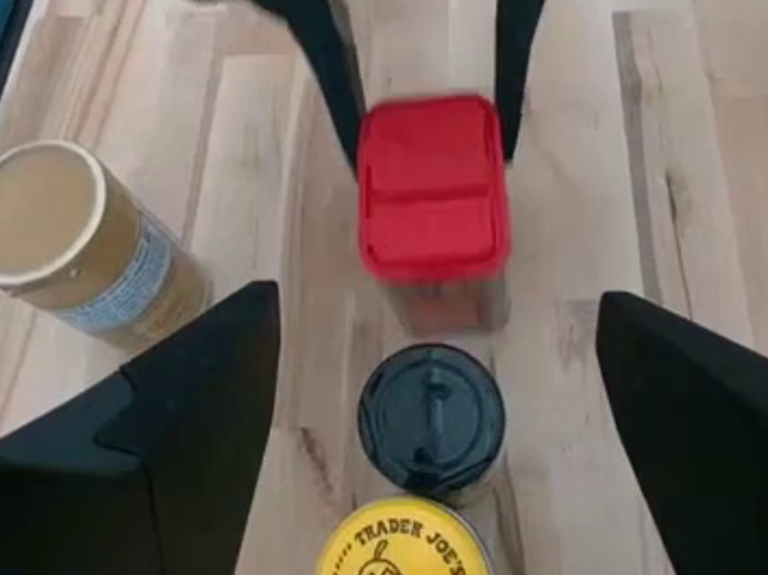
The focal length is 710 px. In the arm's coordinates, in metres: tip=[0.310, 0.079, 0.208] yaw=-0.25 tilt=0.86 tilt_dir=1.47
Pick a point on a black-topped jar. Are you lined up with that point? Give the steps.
Black-topped jar: pixel (429, 399)
Spot straight below the gripper: (479, 436)
Gap right in the image ≈ -0.014 m
Gap up in the image ≈ 0.011 m
Image right, in the arm's axes = (cos(yaw), sin(yaw)) = (cos(-0.25), sin(-0.25)) = (0.969, -0.247)
Image up, in the arm's axes = (-sin(yaw), cos(yaw)) = (0.247, 0.969)
Move = gap right * image right + gap up * image up = -0.014 * (0.969, -0.247) + 0.011 * (0.247, 0.969) = (-0.011, 0.014) m
New position = tip + move = (0.310, 0.079) + (-0.011, 0.014) = (0.299, 0.093) m
Distance to move = sqrt((-0.011)^2 + 0.014^2) = 0.018 m
Lined up (within 0.02 m)? 0.018 < 0.02, so yes
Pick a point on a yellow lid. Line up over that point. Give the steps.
Yellow lid: pixel (401, 543)
Spot straight below the gripper: (479, 436)
Gap right in the image ≈ -0.023 m
Gap up in the image ≈ -0.028 m
Image right, in the arm's axes = (cos(yaw), sin(yaw)) = (cos(-0.25), sin(-0.25)) = (0.969, -0.247)
Image up, in the arm's axes = (-sin(yaw), cos(yaw)) = (0.247, 0.969)
Move = gap right * image right + gap up * image up = -0.023 * (0.969, -0.247) + (-0.028) * (0.247, 0.969) = (-0.029, -0.021) m
New position = tip + move = (0.310, 0.079) + (-0.029, -0.021) = (0.281, 0.058) m
Distance to move = sqrt((-0.029)^2 + (-0.021)^2) = 0.036 m
Already lined up (within 0.02 m)? 0.036 >= 0.02, so no
